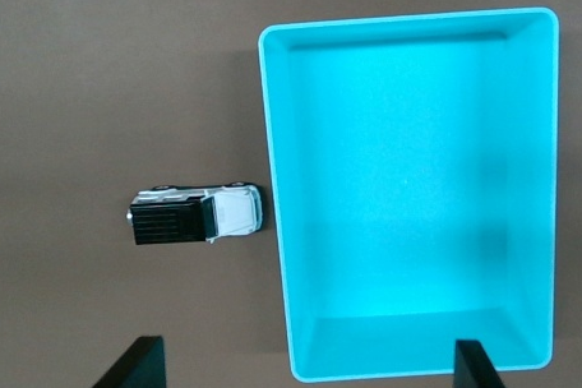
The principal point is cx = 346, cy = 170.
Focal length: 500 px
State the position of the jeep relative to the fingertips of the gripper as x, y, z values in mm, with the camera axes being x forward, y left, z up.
(245, 112, 21)
